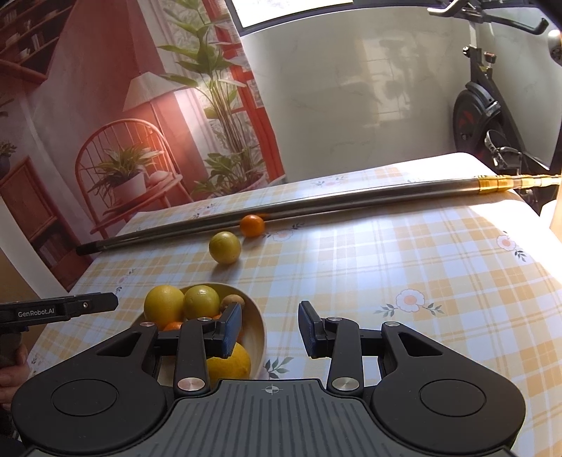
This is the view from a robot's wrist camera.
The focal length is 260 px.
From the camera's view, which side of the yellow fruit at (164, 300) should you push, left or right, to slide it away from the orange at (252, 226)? Right.
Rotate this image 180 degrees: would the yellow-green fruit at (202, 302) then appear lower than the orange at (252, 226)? No.
